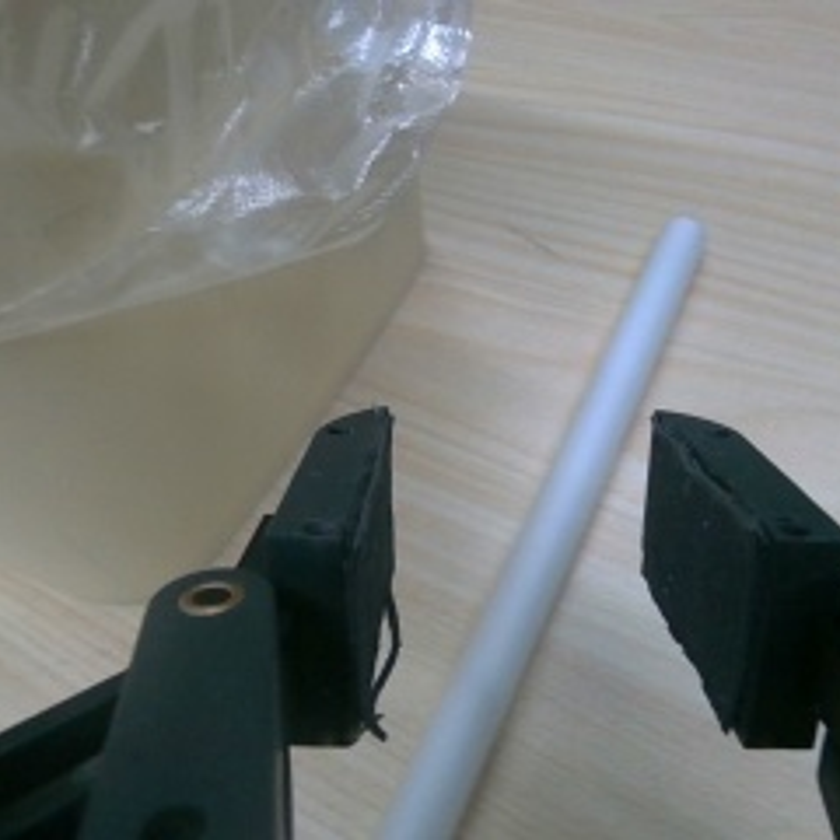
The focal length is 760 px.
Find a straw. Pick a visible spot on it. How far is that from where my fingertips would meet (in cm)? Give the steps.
Where the fingertips would meet: pixel (513, 463), depth ~ 11.2 cm
Straw: pixel (589, 439), depth ~ 17.5 cm
Ahead = object depth - fingertip depth = 17.5 - 11.2 = 6.3 cm
Right of the fingertips ~ 2.2 cm
Down from the fingertips ~ -0.2 cm
Straight-line distance = sqrt(ahead**2 + right**2 + down**2) = sqrt(6.3**2 + 2.2**2 + (-0.2)**2) = 6.7 cm
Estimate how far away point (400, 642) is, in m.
0.16
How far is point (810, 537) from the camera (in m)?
0.07
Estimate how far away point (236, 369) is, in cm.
15.1
